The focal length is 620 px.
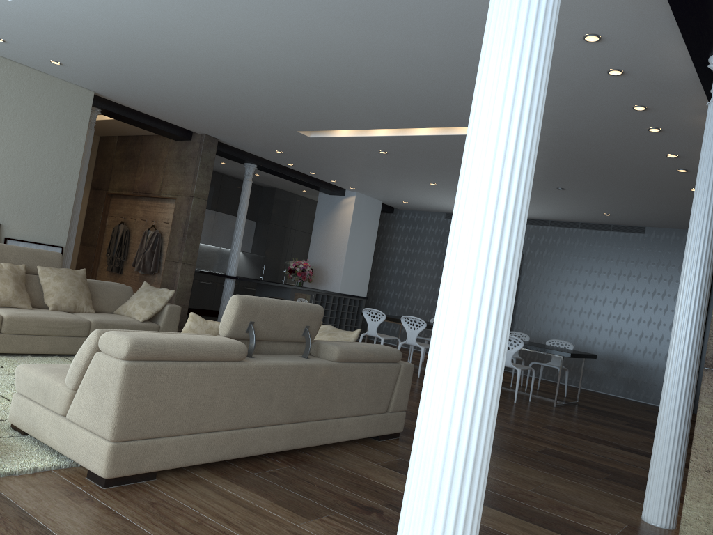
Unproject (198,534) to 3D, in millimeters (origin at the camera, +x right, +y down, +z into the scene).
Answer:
(-642, 1087, 2515)

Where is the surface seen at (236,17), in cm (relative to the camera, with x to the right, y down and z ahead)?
(-93, -193, 476)

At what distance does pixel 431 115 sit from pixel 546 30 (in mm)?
5146

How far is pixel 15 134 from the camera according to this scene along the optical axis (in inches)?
283

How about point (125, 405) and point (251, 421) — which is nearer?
point (125, 405)

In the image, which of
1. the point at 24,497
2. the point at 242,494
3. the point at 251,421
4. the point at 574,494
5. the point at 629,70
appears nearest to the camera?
the point at 24,497

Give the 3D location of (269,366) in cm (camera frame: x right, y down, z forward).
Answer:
(-50, 57, 356)

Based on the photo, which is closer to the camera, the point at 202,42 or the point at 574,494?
the point at 574,494

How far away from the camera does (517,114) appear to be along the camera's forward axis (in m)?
1.37

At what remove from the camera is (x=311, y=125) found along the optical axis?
771 centimetres

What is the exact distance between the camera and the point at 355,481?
3.56 m

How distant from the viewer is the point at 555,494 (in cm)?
399

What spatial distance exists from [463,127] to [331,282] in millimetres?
6300

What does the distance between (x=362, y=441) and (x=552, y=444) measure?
81.8 inches

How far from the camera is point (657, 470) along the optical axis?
12.2ft

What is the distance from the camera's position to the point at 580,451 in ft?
18.0

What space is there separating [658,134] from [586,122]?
0.67 meters

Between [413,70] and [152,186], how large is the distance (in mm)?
5998

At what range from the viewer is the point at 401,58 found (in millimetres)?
5028

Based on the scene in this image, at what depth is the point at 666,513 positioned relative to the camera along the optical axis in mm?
3667

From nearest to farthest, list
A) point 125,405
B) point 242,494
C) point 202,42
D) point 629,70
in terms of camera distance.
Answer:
point 125,405 → point 242,494 → point 629,70 → point 202,42

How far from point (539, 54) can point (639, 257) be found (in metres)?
10.4

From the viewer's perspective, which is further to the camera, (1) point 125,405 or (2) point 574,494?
(2) point 574,494
